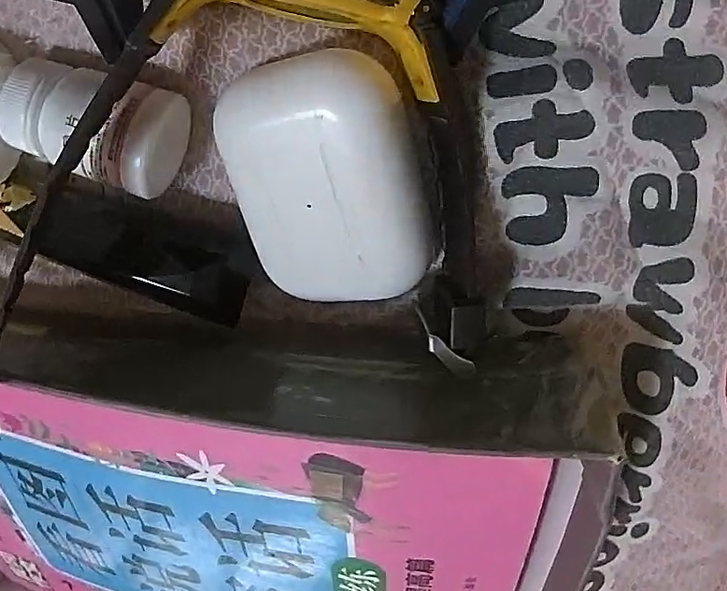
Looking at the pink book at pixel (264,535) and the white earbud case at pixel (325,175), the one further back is the pink book.
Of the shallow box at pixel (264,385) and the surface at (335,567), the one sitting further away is the surface at (335,567).
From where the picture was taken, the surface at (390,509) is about 17.0 cm away.
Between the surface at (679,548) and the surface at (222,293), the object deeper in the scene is the surface at (679,548).
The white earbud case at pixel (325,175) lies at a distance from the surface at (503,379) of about 6.1 cm.
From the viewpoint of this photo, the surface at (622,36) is 9.9 cm away.
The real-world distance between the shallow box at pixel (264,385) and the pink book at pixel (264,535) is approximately 8.9 cm.
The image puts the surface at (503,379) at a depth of 12.9 cm.
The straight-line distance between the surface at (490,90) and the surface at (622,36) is 3.1 cm.
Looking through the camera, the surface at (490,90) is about 11.3 cm away.
